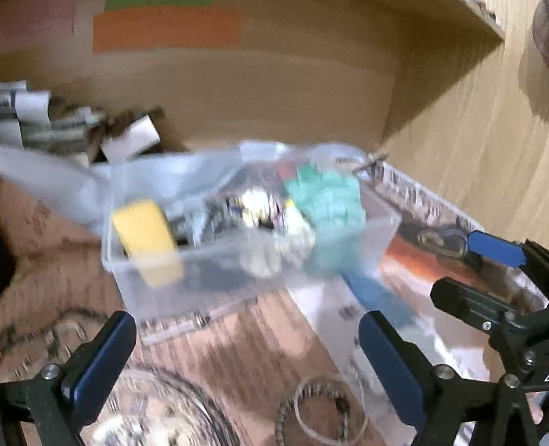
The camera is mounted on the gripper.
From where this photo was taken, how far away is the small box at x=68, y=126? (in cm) 21.9 centimetres
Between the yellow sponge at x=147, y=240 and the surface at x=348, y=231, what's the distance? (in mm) 157 millimetres
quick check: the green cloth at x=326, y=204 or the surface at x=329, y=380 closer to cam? The surface at x=329, y=380
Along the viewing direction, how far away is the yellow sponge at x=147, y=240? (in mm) 177 millimetres
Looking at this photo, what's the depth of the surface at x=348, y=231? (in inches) 8.8 inches
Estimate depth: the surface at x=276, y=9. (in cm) 31.4 centimetres
